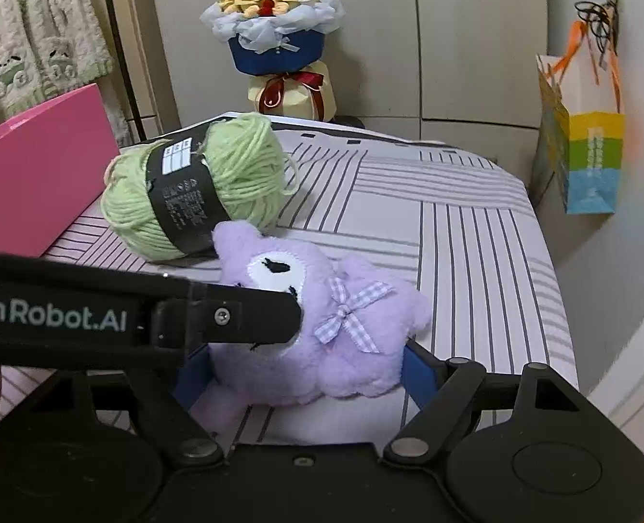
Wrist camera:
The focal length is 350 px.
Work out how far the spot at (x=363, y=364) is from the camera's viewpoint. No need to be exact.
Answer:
13 centimeters
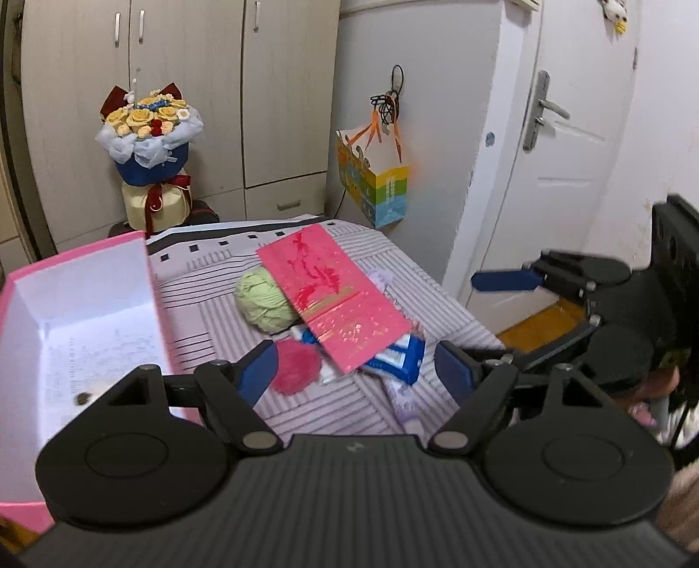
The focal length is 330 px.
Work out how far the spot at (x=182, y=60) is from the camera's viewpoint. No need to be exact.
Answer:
70 centimeters
